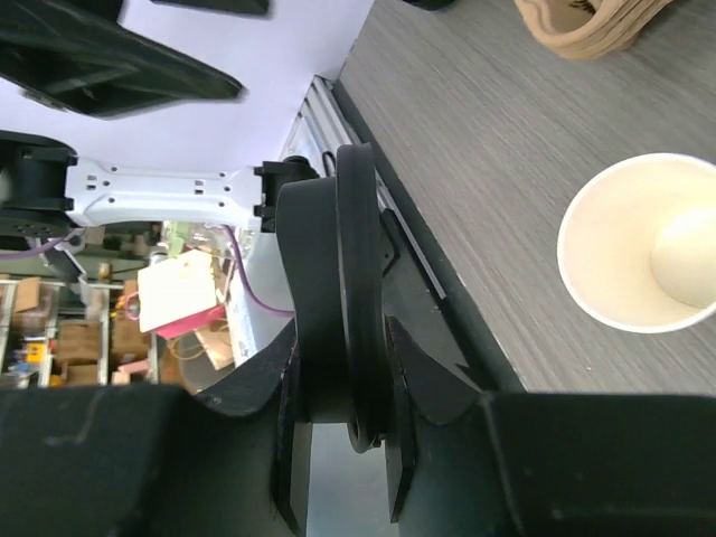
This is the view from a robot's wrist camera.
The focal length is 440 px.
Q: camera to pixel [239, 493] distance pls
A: 2.3 inches.
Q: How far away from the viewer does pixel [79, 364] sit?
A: 137.3 inches.
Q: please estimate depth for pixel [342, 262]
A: 3.6 inches.
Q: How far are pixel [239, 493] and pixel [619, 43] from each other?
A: 13.1 inches.
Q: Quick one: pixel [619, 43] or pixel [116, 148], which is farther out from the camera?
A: Pixel [116, 148].
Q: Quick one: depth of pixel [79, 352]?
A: 137.7 inches.
